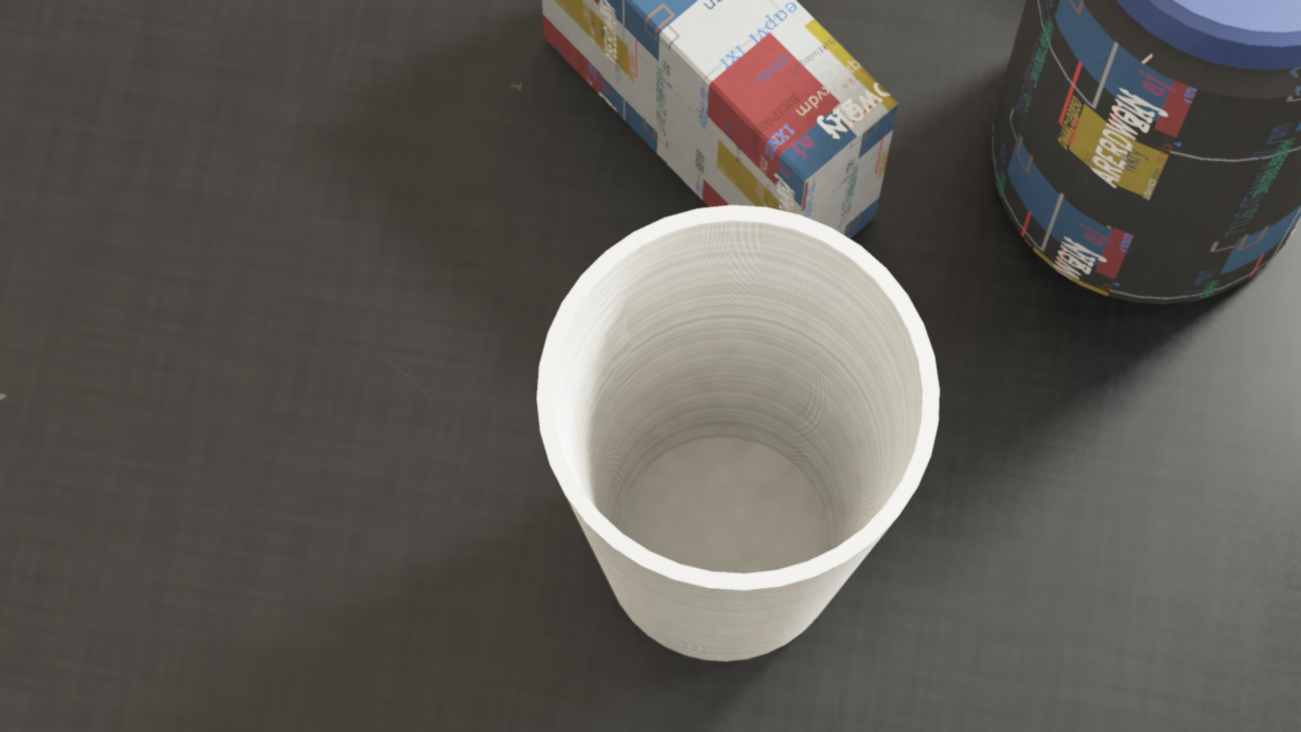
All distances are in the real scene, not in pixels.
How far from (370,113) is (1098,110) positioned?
18.5 centimetres

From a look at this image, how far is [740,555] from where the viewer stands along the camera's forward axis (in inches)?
27.94

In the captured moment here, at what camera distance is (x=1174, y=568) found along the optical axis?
71.4 cm

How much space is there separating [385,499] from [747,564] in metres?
0.082

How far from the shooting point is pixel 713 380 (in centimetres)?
68.8

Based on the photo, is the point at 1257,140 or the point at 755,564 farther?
the point at 755,564

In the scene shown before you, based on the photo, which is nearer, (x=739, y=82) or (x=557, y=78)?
(x=739, y=82)

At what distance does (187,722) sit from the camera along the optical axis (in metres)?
0.702

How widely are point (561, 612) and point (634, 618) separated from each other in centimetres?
1.9

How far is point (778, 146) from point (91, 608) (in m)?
0.184

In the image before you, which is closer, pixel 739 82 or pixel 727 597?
pixel 727 597

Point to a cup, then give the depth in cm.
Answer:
[735, 421], 70.9 cm

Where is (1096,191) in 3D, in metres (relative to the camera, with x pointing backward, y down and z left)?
(-0.677, -0.037, -0.094)

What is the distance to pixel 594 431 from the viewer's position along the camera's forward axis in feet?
2.169

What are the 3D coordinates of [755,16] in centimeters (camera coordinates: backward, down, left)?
(-67.7, -7.4, -2.2)

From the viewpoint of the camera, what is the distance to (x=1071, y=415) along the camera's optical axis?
0.724 meters

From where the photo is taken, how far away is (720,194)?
0.723 meters

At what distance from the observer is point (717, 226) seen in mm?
619
